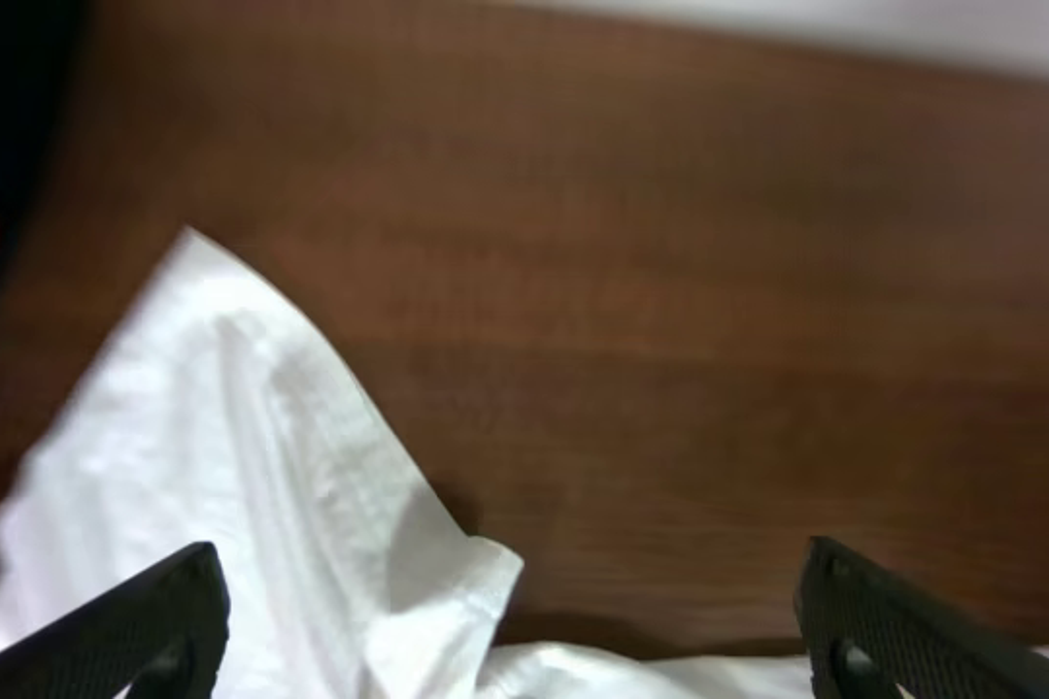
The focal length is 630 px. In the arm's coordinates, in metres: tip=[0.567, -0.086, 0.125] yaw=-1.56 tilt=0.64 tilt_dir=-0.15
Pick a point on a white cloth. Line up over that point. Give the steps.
White cloth: at (218, 443)
Where the gripper would land: (469, 510)
Gap right in the picture ≈ -0.087 m
Gap up in the picture ≈ 0.021 m
Picture right, in the arm's axes = (cos(yaw), sin(yaw)) = (cos(-1.56), sin(-1.56)) = (0.011, -1.000)
Picture up, in the arm's axes = (-sin(yaw), cos(yaw)) = (1.000, 0.011)
Move = gap right * picture right + gap up * picture up = -0.087 * (0.011, -1.000) + 0.021 * (1.000, 0.011) = (0.020, 0.087) m
Goal = tip + move = (0.567, -0.086) + (0.020, 0.087) = (0.587, 0.001) m
Length of the move = sqrt(0.020^2 + 0.087^2) = 0.089 m
Lined up to begin with (within 0.02 m)? 0.089 >= 0.02, so no
